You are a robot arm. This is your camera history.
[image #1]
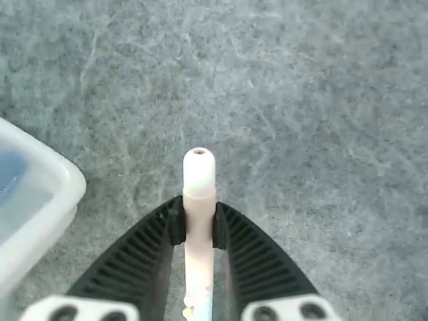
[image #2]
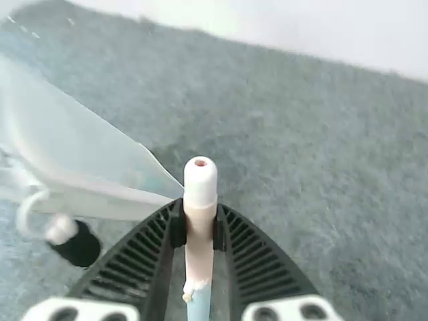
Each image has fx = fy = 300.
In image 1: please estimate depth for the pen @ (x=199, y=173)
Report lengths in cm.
About 11.8 centimeters from the camera.

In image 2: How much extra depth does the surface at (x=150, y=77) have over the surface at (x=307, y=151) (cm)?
Around 10.9 centimeters, I think.

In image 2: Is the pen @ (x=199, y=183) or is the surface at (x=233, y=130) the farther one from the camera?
My answer is the surface at (x=233, y=130).

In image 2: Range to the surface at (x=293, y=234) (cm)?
Somewhere near 29.1 centimeters.

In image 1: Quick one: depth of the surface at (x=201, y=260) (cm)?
That's 13.6 centimeters.

